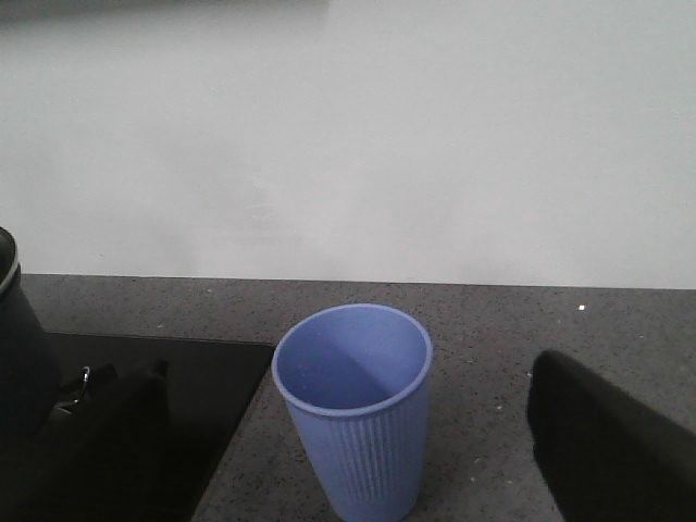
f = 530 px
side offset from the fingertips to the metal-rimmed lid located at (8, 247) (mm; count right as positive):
-204
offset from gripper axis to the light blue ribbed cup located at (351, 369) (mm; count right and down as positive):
2, 109
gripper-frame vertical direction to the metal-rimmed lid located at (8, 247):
down
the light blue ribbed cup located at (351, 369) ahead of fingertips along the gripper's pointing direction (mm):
177
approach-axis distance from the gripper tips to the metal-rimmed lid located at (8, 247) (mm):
207
